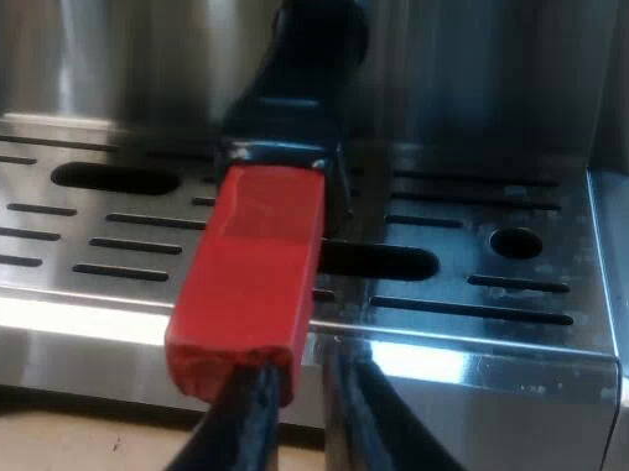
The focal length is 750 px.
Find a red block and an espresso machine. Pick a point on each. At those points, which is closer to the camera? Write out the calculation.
Red block: pixel (244, 301), depth ≈ 12.5 cm
Espresso machine: pixel (489, 267), depth ≈ 27.1 cm
Depths: 12.5 < 27.1
Answer: red block
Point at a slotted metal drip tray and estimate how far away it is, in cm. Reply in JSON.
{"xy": [30, 208], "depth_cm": 30.8}
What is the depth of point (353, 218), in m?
0.297
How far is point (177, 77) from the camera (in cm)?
33.3
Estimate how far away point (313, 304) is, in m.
0.260
